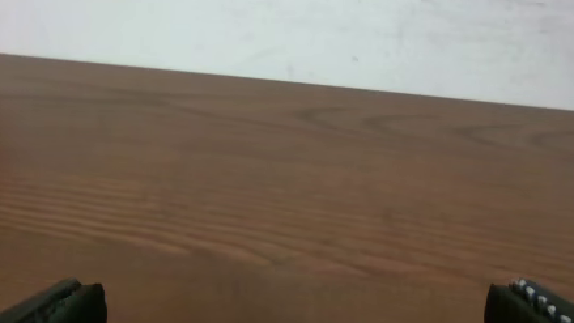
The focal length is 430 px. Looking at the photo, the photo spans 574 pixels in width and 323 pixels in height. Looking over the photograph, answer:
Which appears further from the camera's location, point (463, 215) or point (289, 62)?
point (289, 62)

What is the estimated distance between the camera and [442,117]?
1.796ft

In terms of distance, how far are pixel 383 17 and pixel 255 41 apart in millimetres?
176

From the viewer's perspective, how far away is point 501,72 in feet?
1.88

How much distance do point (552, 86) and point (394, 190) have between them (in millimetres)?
339

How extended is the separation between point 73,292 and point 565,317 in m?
0.09

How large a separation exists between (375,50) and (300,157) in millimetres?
223

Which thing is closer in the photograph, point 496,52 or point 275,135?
point 275,135

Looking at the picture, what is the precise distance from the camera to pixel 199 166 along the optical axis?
42.6 centimetres

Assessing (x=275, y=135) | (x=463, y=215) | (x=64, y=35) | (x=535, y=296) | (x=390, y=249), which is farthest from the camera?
(x=64, y=35)

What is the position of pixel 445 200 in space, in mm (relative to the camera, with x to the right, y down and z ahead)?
(150, 37, 400)

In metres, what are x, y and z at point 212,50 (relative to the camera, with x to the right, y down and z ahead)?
(-0.105, -0.158, 0.604)

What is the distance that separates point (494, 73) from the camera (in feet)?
1.89

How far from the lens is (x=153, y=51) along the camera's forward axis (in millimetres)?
614

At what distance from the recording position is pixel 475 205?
0.40 metres

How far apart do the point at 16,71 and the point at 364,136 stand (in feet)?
1.60

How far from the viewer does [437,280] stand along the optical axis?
1.040 feet

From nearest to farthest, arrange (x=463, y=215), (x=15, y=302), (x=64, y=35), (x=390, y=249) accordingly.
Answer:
(x=15, y=302)
(x=390, y=249)
(x=463, y=215)
(x=64, y=35)

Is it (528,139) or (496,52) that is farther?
(496,52)

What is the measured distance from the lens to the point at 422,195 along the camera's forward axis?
1.332 feet

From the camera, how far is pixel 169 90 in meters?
0.57

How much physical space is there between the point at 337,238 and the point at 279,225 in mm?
50

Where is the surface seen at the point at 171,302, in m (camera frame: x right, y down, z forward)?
(-0.078, 0.096, 0.291)
